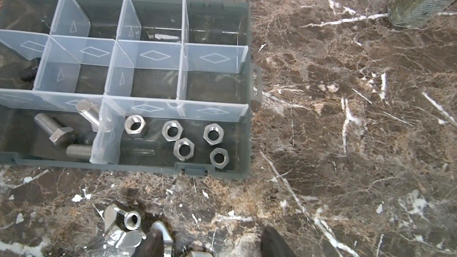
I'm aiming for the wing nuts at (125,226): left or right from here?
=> Left.
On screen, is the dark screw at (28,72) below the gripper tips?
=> No.
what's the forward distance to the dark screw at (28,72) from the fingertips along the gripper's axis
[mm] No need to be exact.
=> Roughly 190 millimeters.
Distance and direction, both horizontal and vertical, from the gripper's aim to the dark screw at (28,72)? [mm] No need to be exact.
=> Left by 226 millimeters and up by 30 millimeters.
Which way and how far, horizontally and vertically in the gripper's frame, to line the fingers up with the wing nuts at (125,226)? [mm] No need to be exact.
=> Left by 92 millimeters and down by 101 millimeters.
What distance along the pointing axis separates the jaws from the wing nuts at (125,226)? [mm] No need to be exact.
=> Roughly 86 millimeters.
